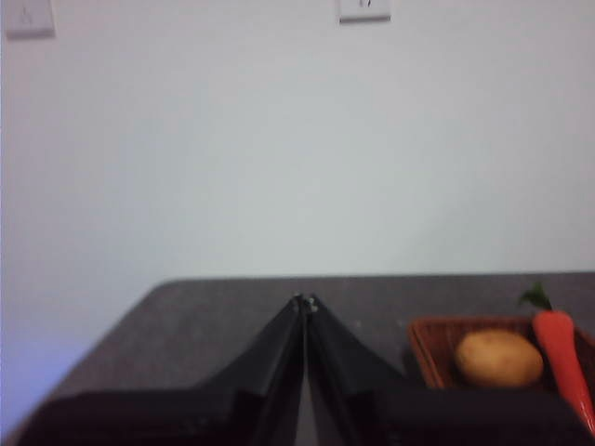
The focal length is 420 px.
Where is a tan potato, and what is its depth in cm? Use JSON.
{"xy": [493, 358], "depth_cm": 43.1}
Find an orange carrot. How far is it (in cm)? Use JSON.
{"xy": [552, 325], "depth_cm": 46.8}
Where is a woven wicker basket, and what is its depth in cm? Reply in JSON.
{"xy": [434, 336], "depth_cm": 50.8}
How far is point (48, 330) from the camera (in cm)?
87.0
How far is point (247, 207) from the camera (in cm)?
80.5
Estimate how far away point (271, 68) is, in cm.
74.6
